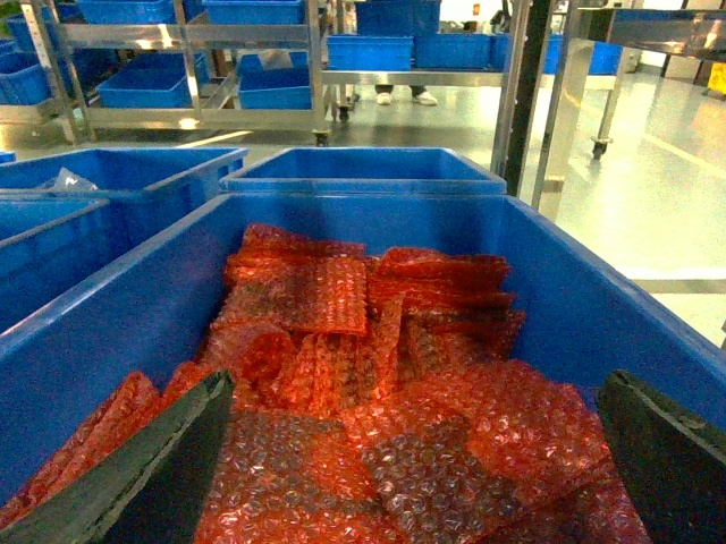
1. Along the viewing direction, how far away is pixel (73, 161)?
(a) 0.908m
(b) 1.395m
a
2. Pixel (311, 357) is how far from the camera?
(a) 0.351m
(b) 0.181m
a
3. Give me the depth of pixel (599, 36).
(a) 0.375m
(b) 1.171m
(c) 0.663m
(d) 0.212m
c
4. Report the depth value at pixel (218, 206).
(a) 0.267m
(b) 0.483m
b
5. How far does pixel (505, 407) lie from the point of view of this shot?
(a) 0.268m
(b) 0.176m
a
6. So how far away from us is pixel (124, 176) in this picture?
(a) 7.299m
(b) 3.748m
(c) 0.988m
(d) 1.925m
c
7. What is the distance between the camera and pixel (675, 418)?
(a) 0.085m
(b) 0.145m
a
